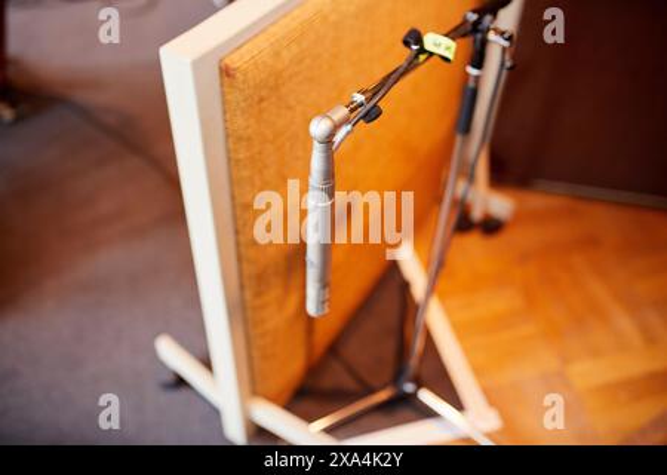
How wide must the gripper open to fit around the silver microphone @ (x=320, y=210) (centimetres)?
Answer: 1.9
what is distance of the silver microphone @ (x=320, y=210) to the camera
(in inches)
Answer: 31.1
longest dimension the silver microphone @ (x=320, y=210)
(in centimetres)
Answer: 17.5
